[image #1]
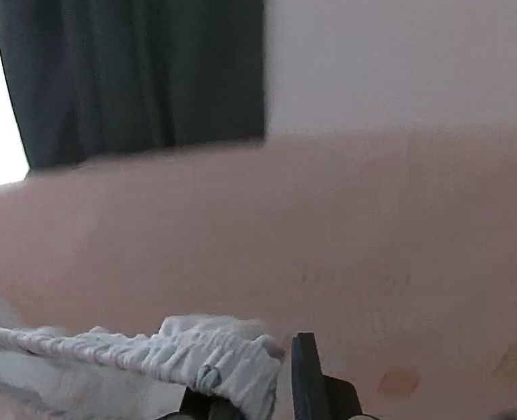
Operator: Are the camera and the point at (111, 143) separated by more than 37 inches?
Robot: No.
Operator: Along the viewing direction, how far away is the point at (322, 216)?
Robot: About 21.2 inches.
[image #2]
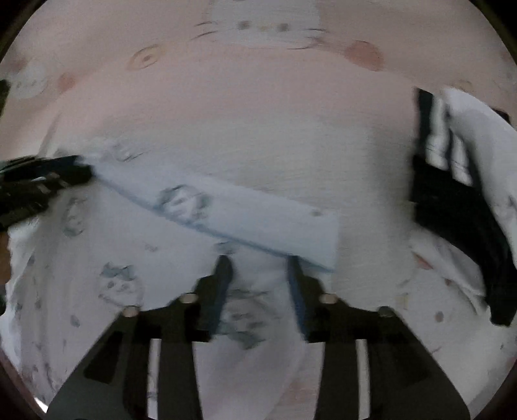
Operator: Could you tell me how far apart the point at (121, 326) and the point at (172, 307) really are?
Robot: About 1.1 inches.
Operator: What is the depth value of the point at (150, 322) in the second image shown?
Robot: About 2.8 inches.
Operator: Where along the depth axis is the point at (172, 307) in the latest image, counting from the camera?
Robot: About 3.2 inches.
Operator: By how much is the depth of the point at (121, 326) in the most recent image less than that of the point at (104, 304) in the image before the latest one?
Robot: 21.5 inches.
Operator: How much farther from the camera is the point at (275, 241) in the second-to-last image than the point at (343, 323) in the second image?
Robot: 19.2 inches.
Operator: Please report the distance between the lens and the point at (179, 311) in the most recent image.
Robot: About 3.1 inches.
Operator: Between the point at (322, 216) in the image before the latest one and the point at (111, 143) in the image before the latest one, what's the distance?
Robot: About 12.3 inches.
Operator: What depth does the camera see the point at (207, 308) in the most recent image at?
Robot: About 3.3 inches.
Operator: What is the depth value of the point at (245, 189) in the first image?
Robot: About 21.3 inches.
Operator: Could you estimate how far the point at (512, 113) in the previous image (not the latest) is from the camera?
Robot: About 20.0 inches.
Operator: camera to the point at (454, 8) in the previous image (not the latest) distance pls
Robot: About 18.4 inches.
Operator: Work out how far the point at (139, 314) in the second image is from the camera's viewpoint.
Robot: About 2.9 inches.
